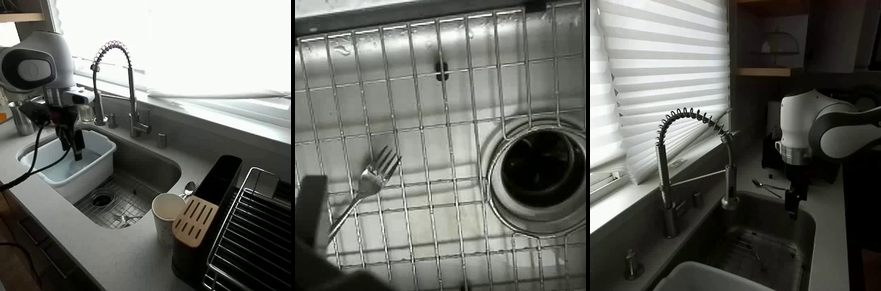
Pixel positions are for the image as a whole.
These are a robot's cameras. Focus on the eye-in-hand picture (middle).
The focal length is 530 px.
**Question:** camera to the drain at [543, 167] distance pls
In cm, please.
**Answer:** About 58.9 cm from the camera.

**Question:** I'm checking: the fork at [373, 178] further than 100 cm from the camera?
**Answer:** no

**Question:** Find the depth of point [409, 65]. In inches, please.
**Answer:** Around 20.5 in.

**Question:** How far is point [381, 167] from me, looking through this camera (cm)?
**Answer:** I'd estimate 54.0 cm.

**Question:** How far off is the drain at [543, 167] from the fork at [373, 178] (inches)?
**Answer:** The distance is about 7.3 in.

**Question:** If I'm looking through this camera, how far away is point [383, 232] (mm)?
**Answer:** About 579 mm from the camera.

